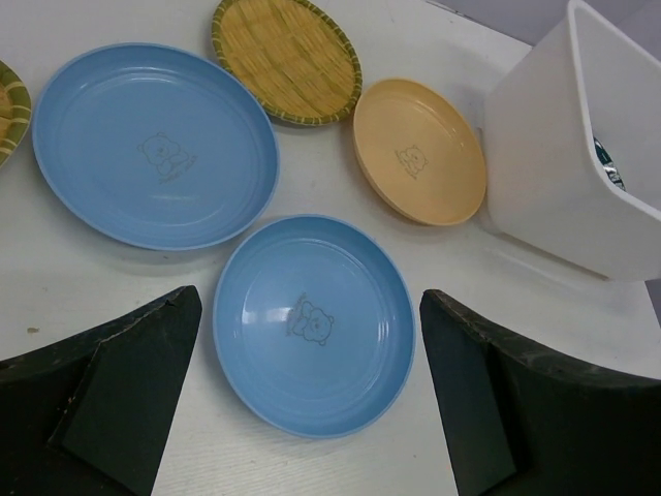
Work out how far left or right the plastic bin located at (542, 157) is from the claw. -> 9.6 inches right
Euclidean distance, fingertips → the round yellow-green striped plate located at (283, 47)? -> ~15.8 inches
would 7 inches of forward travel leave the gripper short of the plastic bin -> yes
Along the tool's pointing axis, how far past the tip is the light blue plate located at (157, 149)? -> ~8.6 inches
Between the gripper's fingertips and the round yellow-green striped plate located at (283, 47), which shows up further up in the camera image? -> the round yellow-green striped plate located at (283, 47)
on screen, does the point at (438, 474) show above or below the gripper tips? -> below
